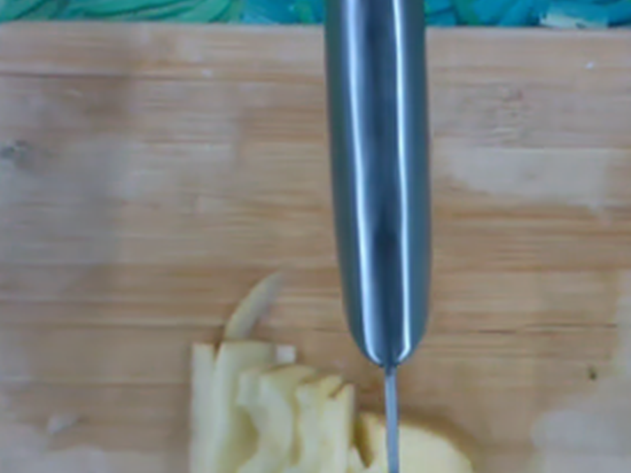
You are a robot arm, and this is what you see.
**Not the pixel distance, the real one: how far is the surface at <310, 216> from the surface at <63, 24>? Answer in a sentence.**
The segment joining the surface at <310, 216> and the surface at <63, 24> has a length of 8.2 centimeters.

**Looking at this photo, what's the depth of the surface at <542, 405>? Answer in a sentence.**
The distance from the camera to the surface at <542, 405> is 33.4 centimeters.

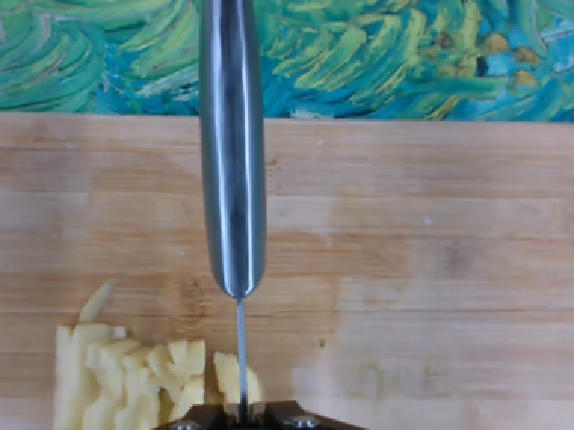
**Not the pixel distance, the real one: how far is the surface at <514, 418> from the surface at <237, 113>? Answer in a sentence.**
The segment joining the surface at <514, 418> and the surface at <237, 113> has a length of 25.8 centimeters.

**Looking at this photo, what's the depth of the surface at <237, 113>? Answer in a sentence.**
The distance from the camera to the surface at <237, 113> is 16.0 centimeters.

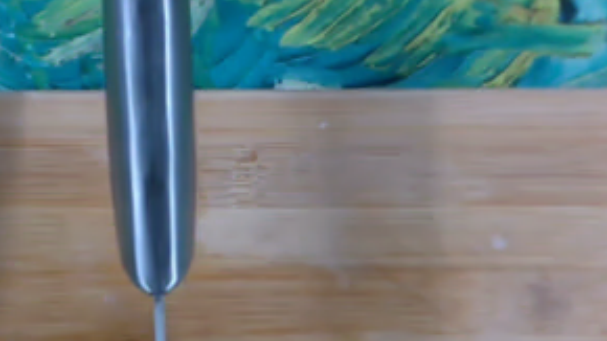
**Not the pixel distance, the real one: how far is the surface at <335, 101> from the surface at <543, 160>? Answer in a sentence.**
The segment joining the surface at <335, 101> and the surface at <543, 160> has a length of 6.9 centimeters.

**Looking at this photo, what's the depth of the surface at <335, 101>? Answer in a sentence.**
The distance from the camera to the surface at <335, 101> is 31.1 centimeters.

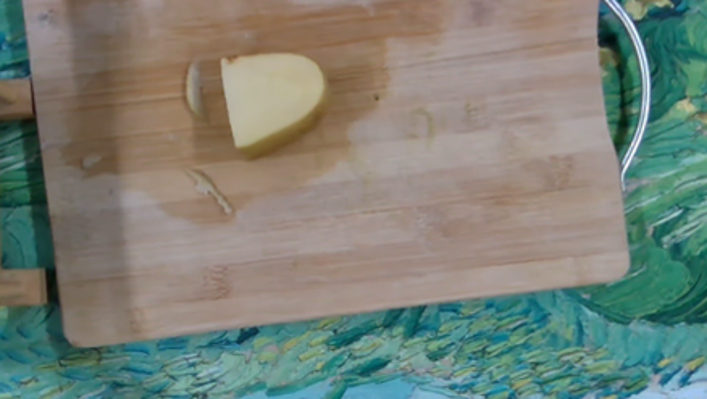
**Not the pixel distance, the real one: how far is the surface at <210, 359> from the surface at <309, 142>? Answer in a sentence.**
The segment joining the surface at <210, 359> and the surface at <309, 142> has a length of 14.4 centimeters.

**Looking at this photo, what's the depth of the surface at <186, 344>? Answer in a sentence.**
The distance from the camera to the surface at <186, 344> is 43.6 centimeters.

